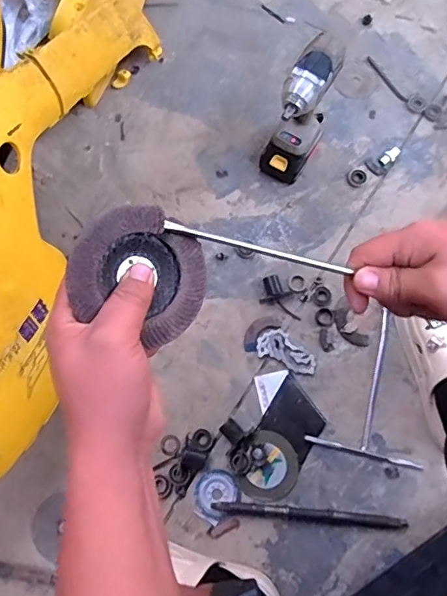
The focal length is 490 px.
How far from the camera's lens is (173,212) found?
0.93 meters

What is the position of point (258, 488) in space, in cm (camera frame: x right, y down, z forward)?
(5.3, 29.8, 81.1)

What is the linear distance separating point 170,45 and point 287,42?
25.1cm

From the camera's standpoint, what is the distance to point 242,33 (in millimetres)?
1024

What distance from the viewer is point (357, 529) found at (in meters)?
0.80

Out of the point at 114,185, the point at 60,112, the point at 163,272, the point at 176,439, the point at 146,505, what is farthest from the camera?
the point at 114,185

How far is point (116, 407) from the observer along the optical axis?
0.29 m

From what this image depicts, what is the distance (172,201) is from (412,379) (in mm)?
530

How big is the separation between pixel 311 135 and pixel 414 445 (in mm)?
547

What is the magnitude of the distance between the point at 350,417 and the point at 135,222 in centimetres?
63.9

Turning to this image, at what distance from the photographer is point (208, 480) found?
2.681 ft

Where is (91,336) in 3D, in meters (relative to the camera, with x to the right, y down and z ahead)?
(-0.079, 0.022, 0.294)

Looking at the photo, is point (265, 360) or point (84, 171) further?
point (84, 171)

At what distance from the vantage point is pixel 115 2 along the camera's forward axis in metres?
0.86

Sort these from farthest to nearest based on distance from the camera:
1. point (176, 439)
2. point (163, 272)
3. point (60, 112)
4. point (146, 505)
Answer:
point (176, 439) → point (60, 112) → point (163, 272) → point (146, 505)

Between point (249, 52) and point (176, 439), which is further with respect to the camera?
point (249, 52)

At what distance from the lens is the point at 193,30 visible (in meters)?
1.02

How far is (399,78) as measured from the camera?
40.38 inches

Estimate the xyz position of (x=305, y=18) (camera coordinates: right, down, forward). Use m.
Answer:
(0.178, -0.610, 1.046)

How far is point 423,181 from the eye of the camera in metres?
0.96

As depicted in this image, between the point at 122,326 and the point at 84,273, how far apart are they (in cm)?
4.4

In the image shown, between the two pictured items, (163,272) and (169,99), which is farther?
(169,99)

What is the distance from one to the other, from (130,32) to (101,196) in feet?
1.00
